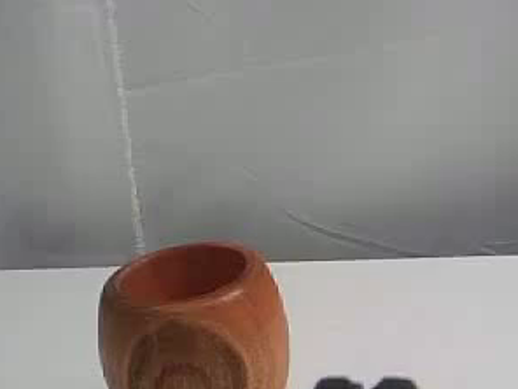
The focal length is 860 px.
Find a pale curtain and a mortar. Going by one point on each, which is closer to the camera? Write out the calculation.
Pale curtain: at (461, 53), depth: about 77.8 cm
Mortar: at (193, 360), depth: about 45.0 cm
Comparison: 45.0 < 77.8
Answer: mortar
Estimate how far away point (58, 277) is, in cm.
78.9
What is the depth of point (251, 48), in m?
0.80
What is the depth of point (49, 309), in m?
0.73
